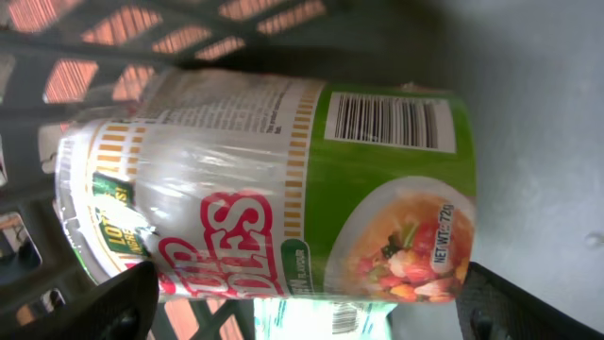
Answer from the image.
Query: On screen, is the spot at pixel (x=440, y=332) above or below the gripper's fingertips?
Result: below
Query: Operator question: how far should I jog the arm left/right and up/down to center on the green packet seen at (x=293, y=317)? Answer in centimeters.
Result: 0.4 to the left, then 5.4 down
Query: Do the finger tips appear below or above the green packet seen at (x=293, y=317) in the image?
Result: above
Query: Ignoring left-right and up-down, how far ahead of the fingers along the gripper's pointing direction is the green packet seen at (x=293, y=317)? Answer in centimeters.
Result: 2.9
